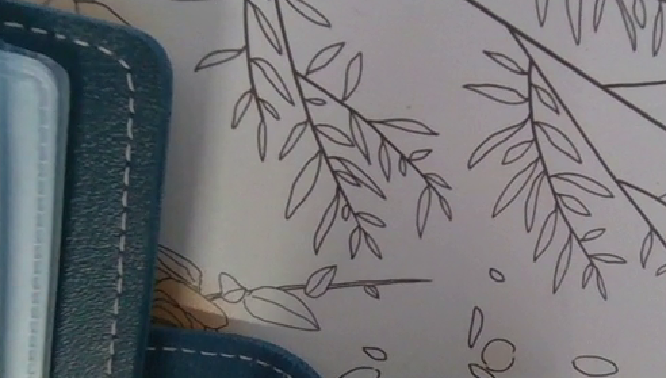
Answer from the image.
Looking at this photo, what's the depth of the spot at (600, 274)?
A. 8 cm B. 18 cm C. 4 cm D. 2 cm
A
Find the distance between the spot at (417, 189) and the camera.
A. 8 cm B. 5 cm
A
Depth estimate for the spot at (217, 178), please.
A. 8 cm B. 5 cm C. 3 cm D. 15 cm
A
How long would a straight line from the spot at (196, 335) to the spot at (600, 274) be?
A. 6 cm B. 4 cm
A
